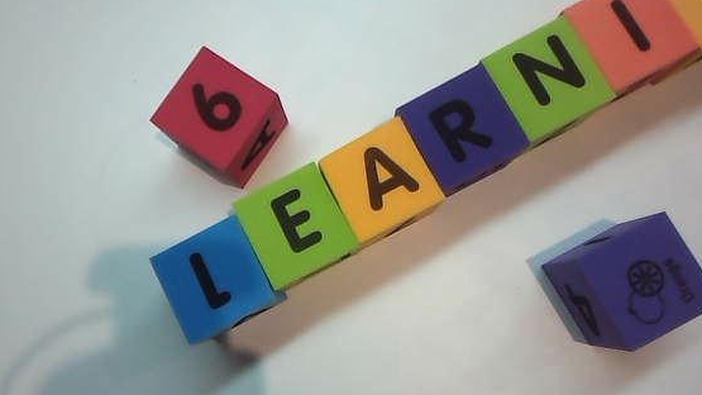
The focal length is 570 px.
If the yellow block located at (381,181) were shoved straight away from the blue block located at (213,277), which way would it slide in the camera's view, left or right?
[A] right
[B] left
[A] right
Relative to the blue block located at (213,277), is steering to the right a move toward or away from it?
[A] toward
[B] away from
[B] away from
